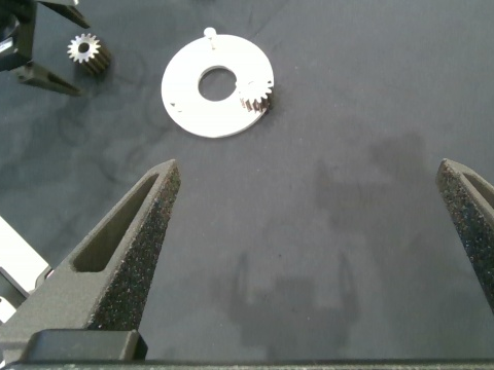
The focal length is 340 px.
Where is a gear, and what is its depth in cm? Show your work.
Pixel: (89, 52)
Edge pixels: (79, 64), (99, 43)
Size in pixels = √((99 − 79)² + (64 − 43)²) = 29 px
Physical size ≈ 3.6 cm
Depth = focal length × physical size / size in pixels = 340 × 3.6 / 29 = 42.2 cm
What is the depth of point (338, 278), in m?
0.35
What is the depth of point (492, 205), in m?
0.10
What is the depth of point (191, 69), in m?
0.42
